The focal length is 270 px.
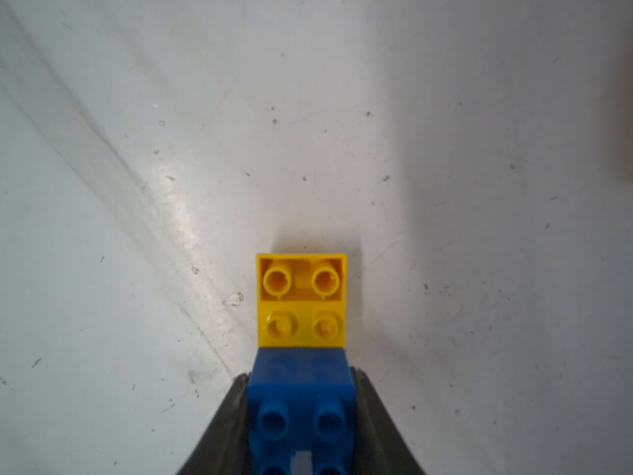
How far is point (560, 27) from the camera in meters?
0.105

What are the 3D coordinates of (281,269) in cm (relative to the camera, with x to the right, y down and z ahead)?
(-1.2, 1.0, 8.8)

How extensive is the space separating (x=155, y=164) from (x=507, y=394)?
0.178 metres

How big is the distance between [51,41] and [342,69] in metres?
0.107

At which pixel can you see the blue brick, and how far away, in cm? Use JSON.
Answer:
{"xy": [300, 415], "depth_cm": 7.6}

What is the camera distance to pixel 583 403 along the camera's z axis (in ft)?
0.428

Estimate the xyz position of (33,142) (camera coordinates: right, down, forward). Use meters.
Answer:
(-0.109, -0.034, 0.095)

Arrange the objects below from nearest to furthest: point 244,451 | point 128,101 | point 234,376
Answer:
point 244,451
point 128,101
point 234,376

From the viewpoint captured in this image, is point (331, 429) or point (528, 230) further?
point (528, 230)

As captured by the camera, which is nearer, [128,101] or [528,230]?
[128,101]

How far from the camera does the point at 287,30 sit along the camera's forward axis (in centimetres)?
9.7

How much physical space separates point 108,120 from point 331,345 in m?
0.114

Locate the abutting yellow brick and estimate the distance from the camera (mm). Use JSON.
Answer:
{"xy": [302, 300], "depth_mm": 91}

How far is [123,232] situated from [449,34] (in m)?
0.144

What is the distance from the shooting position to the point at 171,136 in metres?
0.099

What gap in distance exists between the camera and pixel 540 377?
0.127 metres

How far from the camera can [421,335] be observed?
0.393ft

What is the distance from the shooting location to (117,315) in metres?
0.107

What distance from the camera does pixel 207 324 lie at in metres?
0.111
